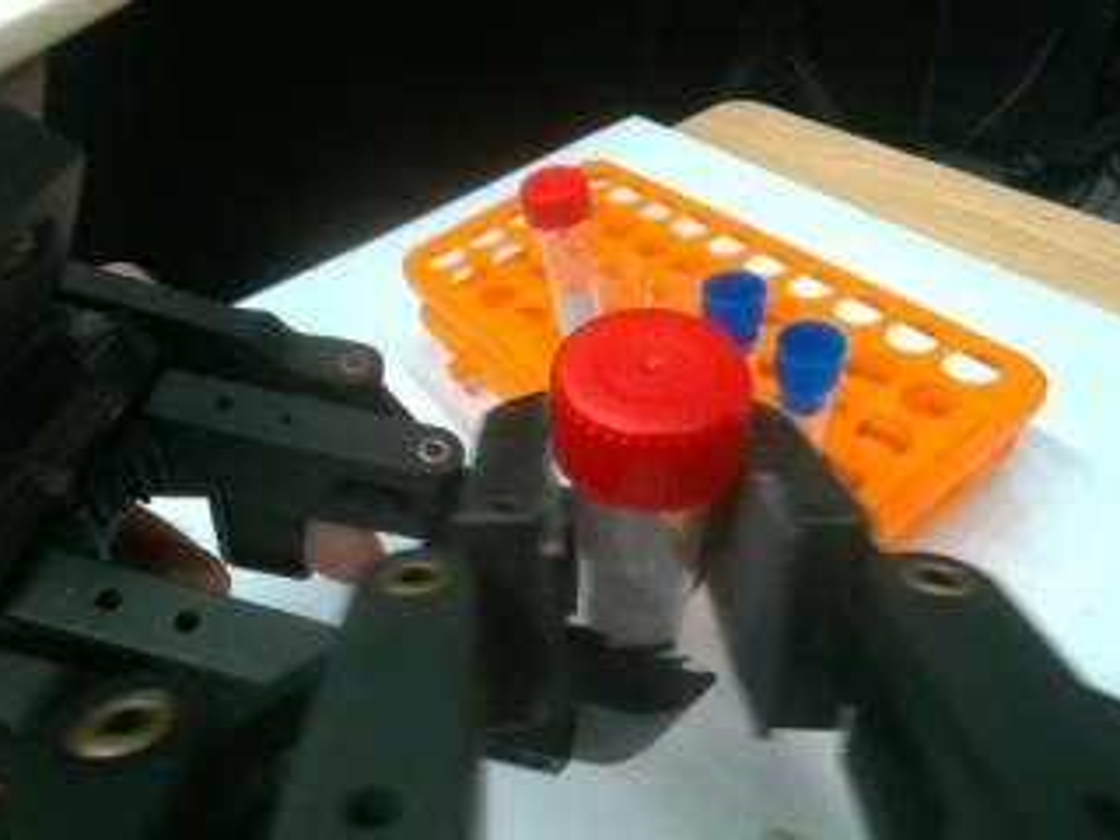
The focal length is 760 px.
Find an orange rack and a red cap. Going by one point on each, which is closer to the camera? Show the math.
Orange rack: at (939, 393), depth ≈ 24.6 cm
Red cap: at (652, 379), depth ≈ 7.9 cm
Comparison: 7.9 < 24.6
Answer: red cap
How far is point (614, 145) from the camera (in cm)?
50.4
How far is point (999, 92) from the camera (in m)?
1.316
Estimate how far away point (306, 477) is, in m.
0.126
